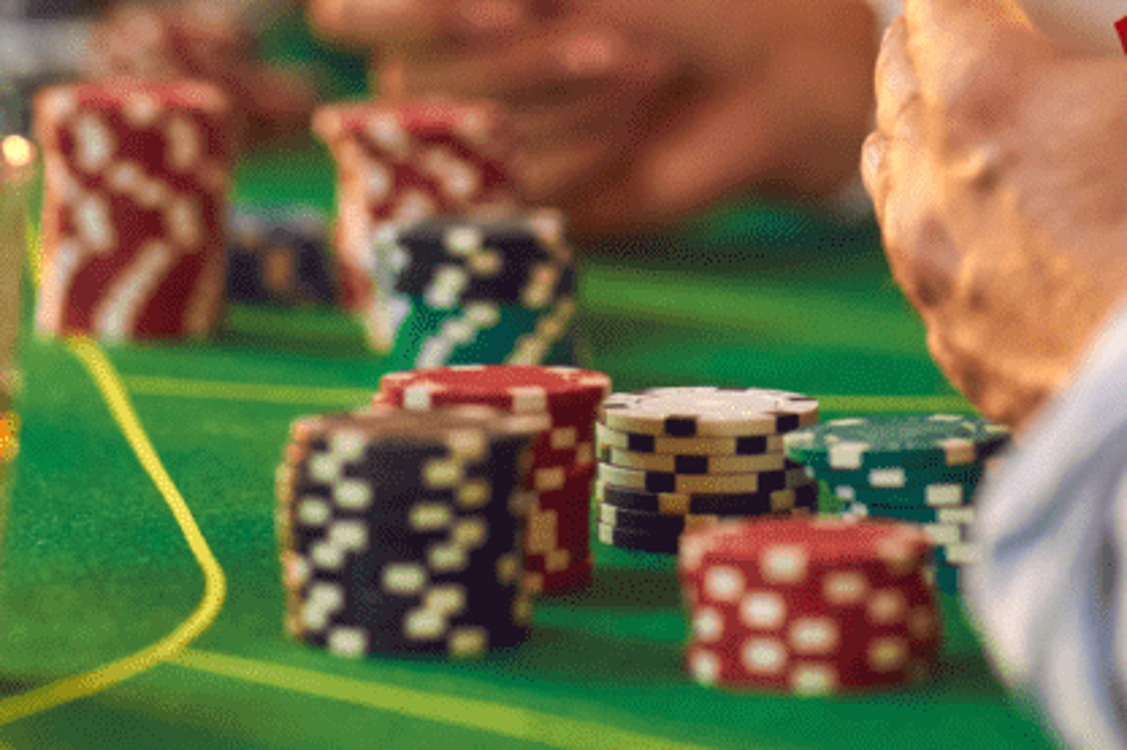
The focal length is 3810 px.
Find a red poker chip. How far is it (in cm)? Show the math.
Position in the image: (808, 651)
Edge pixels: (686, 651), (938, 653)
Apparent span = √((938 - 686)² + (653 - 651)²) = 252 px
Physical span ≈ 3.9 cm
Depth = focal length × physical span / apparent span = 3810 × 3.9 / 252 = 59.0 cm
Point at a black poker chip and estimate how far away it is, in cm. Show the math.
Position in the image: (405, 534)
Edge pixels: (277, 518), (524, 545)
Apparent span = √((524 - 277)² + (545 - 518)²) = 248 px
Physical span ≈ 4.0 cm
Depth = focal length × physical span / apparent span = 3810 × 4.0 / 248 = 61.5 cm
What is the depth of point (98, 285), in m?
0.856
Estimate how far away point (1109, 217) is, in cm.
56.2
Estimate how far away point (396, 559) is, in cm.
60.1
